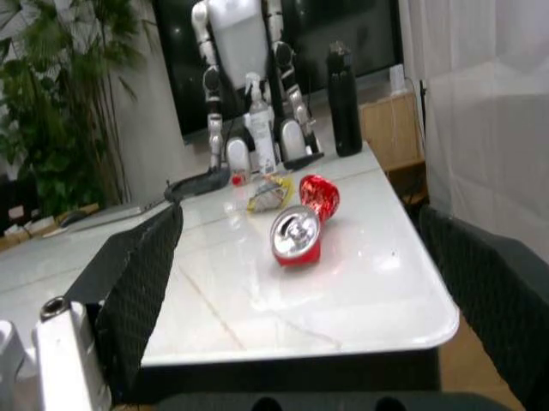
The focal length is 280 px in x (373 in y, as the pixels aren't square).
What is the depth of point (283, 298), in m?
0.251
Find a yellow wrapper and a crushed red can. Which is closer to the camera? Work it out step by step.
Yellow wrapper: pixel (268, 193), depth ≈ 47.8 cm
Crushed red can: pixel (300, 228), depth ≈ 29.0 cm
Compare the depths: 29.0 < 47.8
Closer: crushed red can
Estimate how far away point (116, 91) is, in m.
2.838
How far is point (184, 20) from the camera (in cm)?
241.1
